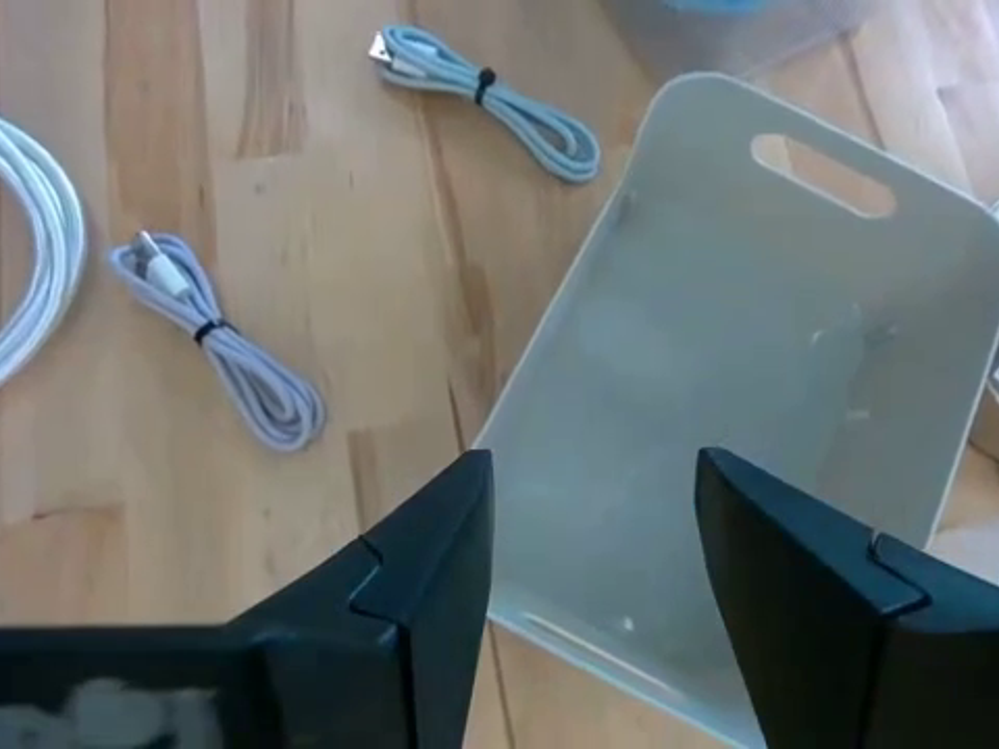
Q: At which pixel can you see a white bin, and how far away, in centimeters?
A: (x=779, y=396), 29.2 cm
